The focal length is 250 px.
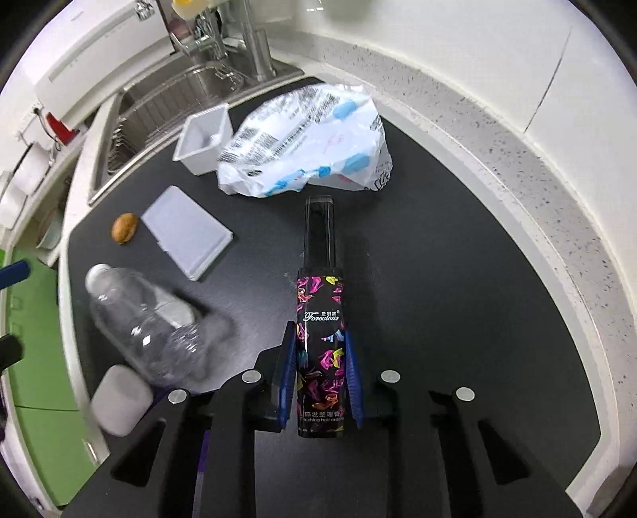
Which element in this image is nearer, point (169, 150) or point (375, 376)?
point (375, 376)

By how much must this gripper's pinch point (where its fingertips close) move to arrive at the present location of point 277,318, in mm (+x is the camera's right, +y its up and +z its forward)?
(-30, 3, 37)

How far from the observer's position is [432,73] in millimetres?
181

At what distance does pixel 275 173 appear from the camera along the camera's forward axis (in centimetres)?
14.6

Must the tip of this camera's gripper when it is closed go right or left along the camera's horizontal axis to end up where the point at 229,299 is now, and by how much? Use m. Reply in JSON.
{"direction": "left", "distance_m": 0.069}

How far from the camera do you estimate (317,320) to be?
11.0 cm

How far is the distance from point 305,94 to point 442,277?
194 millimetres

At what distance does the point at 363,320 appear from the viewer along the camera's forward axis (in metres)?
0.161

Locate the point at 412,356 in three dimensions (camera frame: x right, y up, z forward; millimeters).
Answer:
(62, -58, 150)

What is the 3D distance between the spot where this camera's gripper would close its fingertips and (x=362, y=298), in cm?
5.0

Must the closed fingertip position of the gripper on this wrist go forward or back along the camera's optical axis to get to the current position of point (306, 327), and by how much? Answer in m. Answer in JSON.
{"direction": "back", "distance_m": 0.020}

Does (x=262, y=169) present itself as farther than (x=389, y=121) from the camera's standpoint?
No

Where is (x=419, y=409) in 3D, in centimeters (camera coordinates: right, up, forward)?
(3.0, -4.2, 6.0)

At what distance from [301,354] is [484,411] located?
8.0 cm

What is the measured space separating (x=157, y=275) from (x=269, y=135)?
0.156 meters

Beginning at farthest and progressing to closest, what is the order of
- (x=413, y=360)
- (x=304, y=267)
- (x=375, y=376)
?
1. (x=413, y=360)
2. (x=304, y=267)
3. (x=375, y=376)

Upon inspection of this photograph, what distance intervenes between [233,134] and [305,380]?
272 millimetres

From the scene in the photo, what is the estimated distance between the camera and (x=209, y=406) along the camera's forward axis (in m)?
0.068

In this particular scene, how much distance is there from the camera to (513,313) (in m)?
0.150

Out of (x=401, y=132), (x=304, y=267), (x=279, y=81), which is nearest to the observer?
(x=304, y=267)

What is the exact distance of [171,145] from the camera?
0.255 meters

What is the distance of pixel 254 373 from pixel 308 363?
3.2 centimetres

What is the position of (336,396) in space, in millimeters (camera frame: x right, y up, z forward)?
(8, -58, 102)

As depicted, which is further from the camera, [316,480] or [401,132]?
[401,132]

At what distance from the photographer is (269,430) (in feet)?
0.216

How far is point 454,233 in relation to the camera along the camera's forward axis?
17.8cm

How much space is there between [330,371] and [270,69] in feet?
1.398
